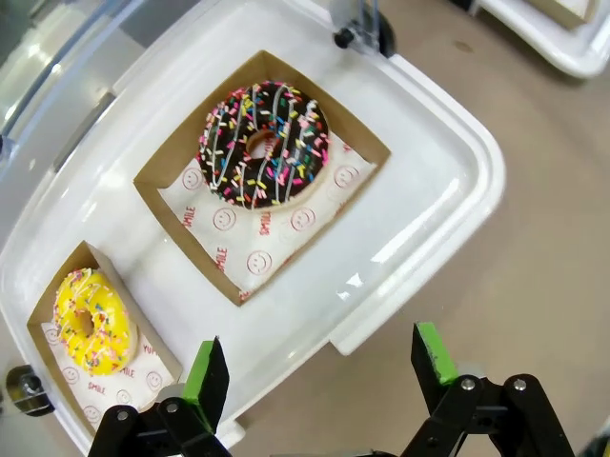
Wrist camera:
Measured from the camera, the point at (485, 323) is 225 millimeters away.
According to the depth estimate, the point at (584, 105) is 221 millimeters from the camera.
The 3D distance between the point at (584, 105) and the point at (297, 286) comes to 301 millimeters.
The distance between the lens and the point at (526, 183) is 227 millimeters.
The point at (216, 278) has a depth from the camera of 230 millimeters.
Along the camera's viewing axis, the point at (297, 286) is 245 millimeters out.
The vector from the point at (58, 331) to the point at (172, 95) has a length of 237 millimeters.
